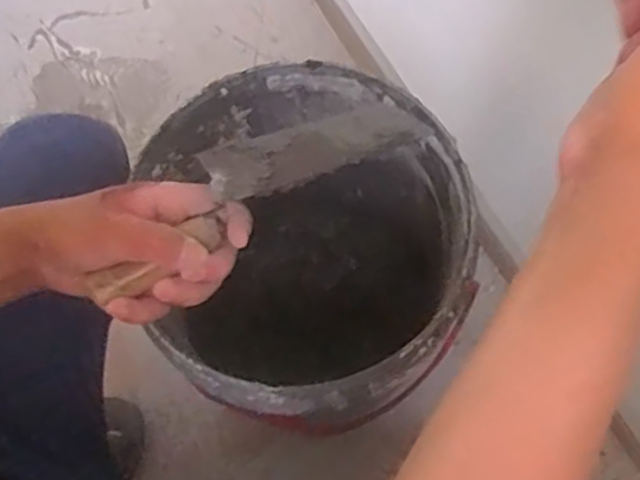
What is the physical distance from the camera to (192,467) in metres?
0.834

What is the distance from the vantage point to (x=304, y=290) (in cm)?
85.1

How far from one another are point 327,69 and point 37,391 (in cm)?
36.9

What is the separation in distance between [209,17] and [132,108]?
0.616 feet

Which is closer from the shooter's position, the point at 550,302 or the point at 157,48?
the point at 550,302

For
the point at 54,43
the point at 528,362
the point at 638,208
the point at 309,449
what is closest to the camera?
the point at 638,208

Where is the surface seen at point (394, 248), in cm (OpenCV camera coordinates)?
(9.3, 1.1, 83.4)

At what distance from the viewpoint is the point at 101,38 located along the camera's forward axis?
107.1 centimetres

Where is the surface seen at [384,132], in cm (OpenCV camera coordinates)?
(4.2, -7.1, 44.3)

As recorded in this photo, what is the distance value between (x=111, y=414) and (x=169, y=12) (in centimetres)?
62.3

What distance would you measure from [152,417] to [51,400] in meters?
0.329

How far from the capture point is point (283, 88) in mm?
639

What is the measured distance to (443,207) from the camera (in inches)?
25.32

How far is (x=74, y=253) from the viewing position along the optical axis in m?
0.426

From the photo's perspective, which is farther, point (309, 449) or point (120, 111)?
point (120, 111)

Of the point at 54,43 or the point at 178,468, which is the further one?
the point at 54,43

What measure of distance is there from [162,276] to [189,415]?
46.2 cm

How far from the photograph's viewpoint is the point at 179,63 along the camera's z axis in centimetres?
108.2

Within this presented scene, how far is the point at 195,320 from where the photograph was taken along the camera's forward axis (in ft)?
2.841

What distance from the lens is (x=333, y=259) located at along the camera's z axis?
863 mm

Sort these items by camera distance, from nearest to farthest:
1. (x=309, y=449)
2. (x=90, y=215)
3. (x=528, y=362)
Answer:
1. (x=528, y=362)
2. (x=90, y=215)
3. (x=309, y=449)

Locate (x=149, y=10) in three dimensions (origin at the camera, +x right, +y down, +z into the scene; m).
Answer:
(-0.271, -0.365, 1.075)

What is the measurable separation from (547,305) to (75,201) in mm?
298
